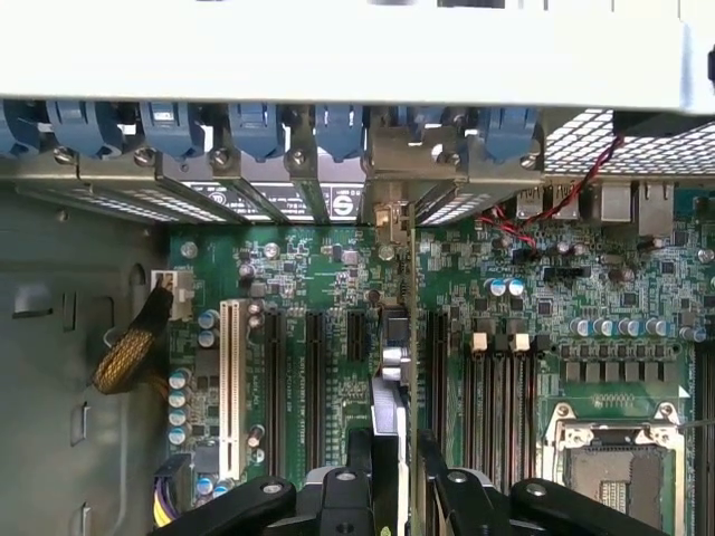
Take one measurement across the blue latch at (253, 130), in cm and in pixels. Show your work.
Real size ≈ 1.1 cm
Edge pixels: (233, 135), (279, 126)
Size in pixels = sqrt((279 - 233)^2 + (135 - 126)^2) = 47 px
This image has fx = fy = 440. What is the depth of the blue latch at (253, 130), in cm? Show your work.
Distance = focal length * real size / size in pixels = 440 * 1.1 / 47 = 10.3 cm
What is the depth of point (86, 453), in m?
0.165
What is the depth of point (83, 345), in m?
0.164
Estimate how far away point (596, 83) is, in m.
0.076
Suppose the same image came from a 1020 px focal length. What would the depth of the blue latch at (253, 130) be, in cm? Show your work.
Distance = focal length * real size / size in pixels = 1020 * 1.1 / 47 = 23.9 cm
